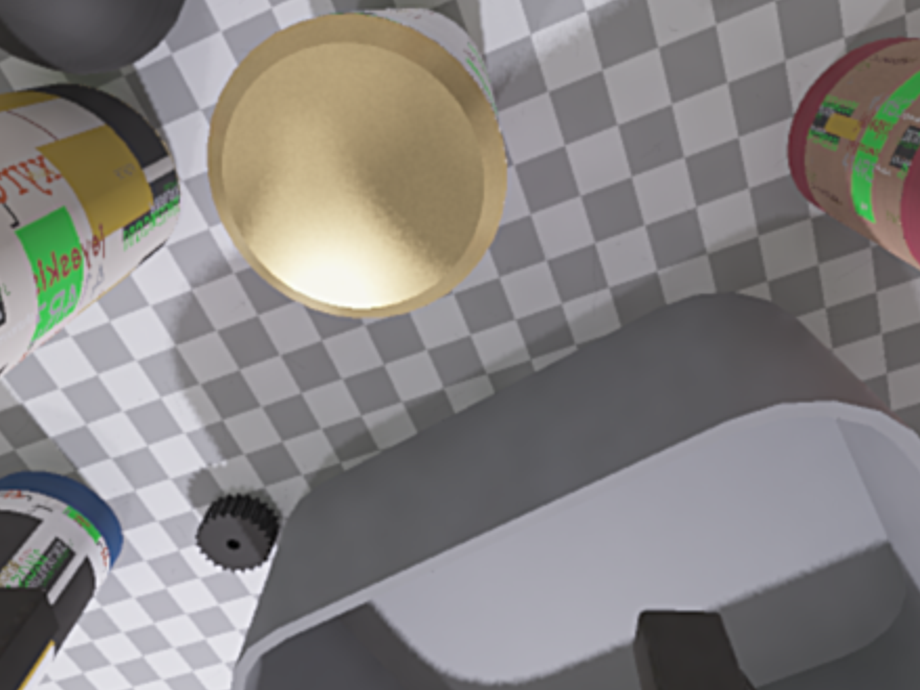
Q1. What's the left/right, up/down, in/out move that gets the jaws onto the can at x=28, y=225? Use mm.
A1. Should be 91 millimetres left, 26 millimetres up and 91 millimetres forward.

Q2. Is the gear located on the left relative to the gripper in this image? Reply YES or NO.
A2. YES

Q3. What is the depth gap between the gripper fingertips and the bottle at x=24, y=550, along the approach direction only? Use mm.
A3. Something like 134 millimetres.

